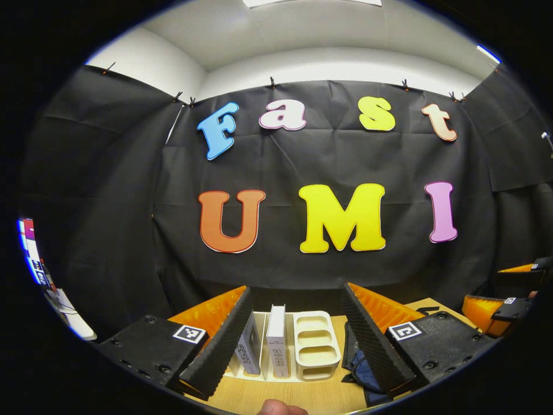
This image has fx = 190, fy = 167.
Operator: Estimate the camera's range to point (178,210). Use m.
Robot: Roughly 0.798 metres from the viewpoint.
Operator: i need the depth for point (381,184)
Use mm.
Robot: The depth is 670 millimetres.
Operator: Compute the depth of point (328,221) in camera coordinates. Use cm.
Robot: Maybe 69.5 centimetres.
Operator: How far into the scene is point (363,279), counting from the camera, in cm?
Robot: Somewhere near 63.7 centimetres.
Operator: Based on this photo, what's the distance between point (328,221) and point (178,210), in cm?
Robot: That's roughly 68.4 centimetres.
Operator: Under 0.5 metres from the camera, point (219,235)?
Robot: No.
